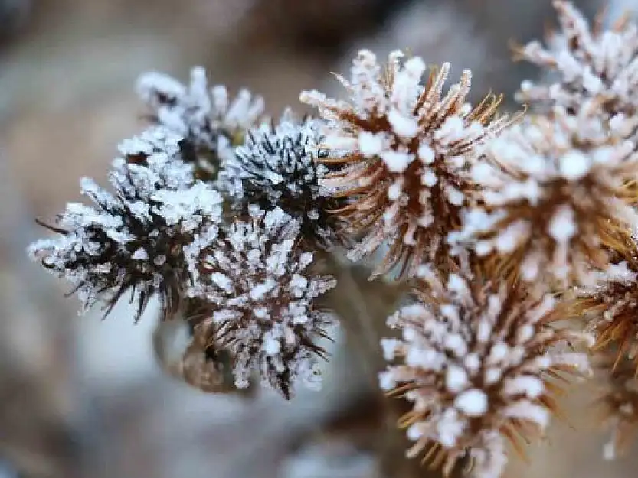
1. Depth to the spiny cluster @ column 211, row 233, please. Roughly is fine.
9 centimetres.
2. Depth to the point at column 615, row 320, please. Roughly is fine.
9 centimetres.
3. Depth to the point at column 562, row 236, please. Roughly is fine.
8 centimetres.
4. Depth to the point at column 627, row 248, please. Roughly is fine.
9 centimetres.
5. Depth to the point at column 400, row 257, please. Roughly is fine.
9 centimetres.
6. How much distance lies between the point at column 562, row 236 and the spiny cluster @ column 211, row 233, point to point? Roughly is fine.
3 centimetres.
